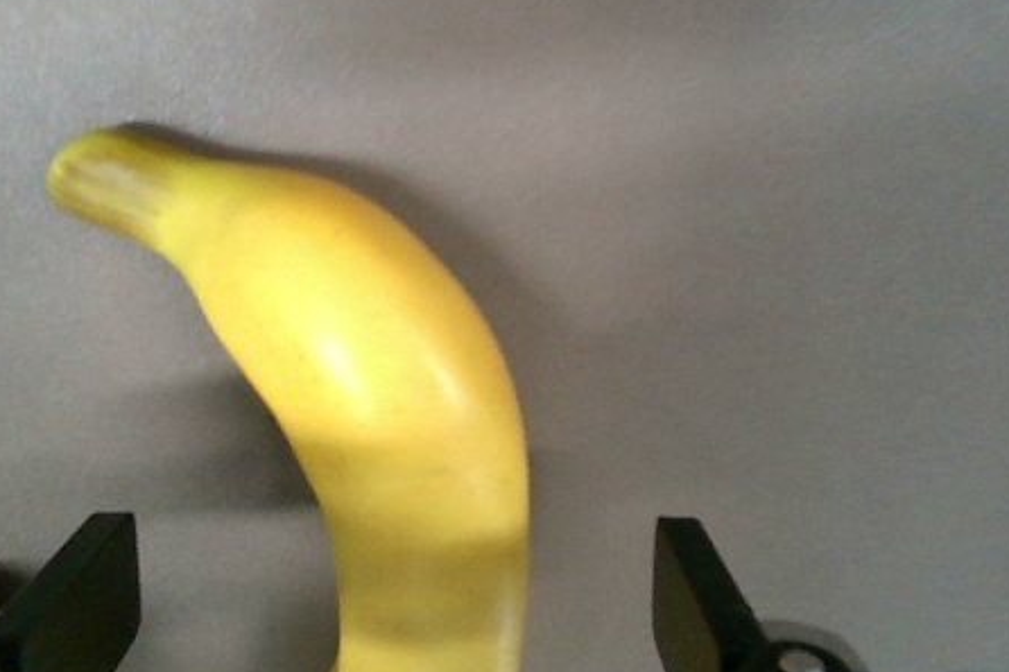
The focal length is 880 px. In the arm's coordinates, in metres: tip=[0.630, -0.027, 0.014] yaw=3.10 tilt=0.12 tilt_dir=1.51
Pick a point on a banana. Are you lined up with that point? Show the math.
Banana: at (369, 354)
Spot straight below the gripper: (395, 565)
Error right in the image ≈ -0.002 m
Error up in the image ≈ 0.048 m
Image right, in the arm's axes = (cos(yaw), sin(yaw)) = (cos(3.10), sin(3.10)) = (-0.999, 0.042)
Image up, in the arm's axes = (-sin(yaw), cos(yaw)) = (-0.042, -0.999)
Move = error right × image right + error up × image up = -0.002 × (-0.999, 0.042) + 0.048 × (-0.042, -0.999) = (0.000, -0.048) m
New position = tip + move = (0.630, -0.027) + (0.000, -0.048) = (0.630, -0.075) m
Distance to move = √(0.000² + (-0.048)²) = 0.048 m
Lined up (within 0.02 m)? 0.048 ≥ 0.02, so no
